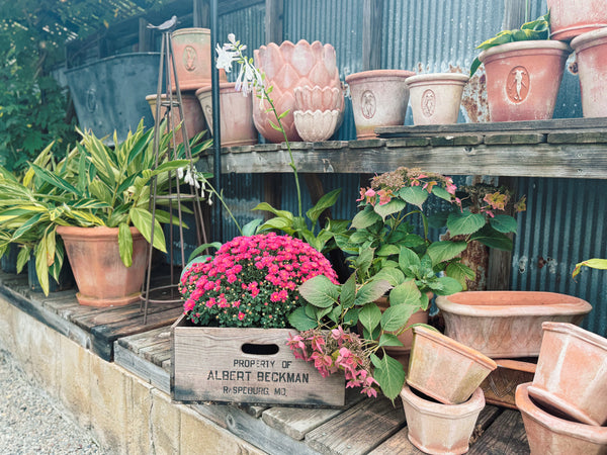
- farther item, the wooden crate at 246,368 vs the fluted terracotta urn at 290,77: fluted terracotta urn
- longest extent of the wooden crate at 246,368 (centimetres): 47
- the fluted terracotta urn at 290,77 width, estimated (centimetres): 39
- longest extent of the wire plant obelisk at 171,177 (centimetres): 118
